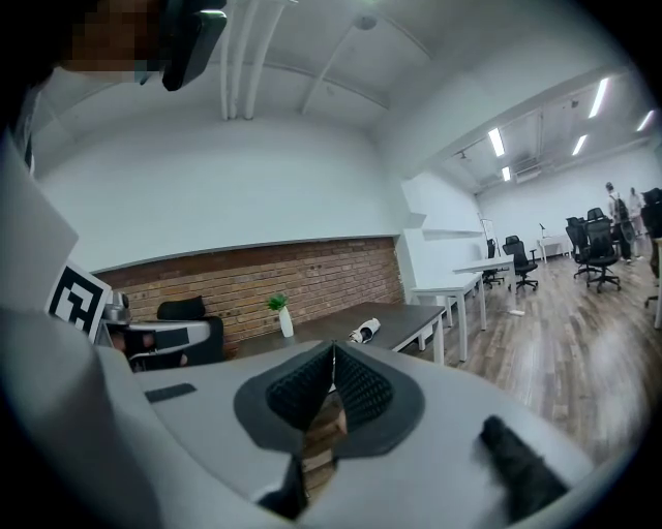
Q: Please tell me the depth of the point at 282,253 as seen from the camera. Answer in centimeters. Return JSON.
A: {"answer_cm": 128.9}
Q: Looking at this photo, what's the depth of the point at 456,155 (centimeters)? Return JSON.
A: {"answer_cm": 262.0}
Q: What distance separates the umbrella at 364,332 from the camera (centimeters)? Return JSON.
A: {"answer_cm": 71.6}
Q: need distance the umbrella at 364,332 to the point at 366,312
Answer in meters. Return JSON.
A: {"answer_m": 0.509}
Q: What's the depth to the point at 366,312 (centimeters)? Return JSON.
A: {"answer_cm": 120.8}
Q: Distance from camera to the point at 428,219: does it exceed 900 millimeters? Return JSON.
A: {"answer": true}
